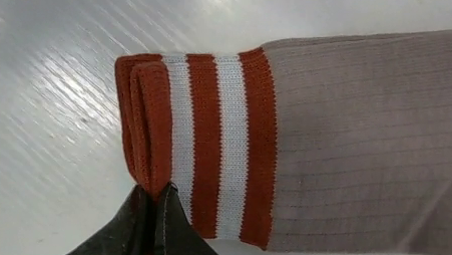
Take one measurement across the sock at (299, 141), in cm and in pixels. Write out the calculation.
Physical size ~ 8.0 cm
Opposite edges: (299, 39), (299, 250)
Size in pixels = 250 - 39 = 211 px
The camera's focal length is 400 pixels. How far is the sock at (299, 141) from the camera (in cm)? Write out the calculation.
Distance from the camera = focal length * physical size / size in pixels = 400 * 8.0 / 211 = 15.2 cm
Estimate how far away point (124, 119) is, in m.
0.149
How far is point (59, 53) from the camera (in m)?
0.154
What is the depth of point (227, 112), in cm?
14.5
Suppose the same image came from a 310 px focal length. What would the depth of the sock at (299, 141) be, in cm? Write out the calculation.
Distance from the camera = focal length * physical size / size in pixels = 310 * 8.0 / 211 = 11.8 cm
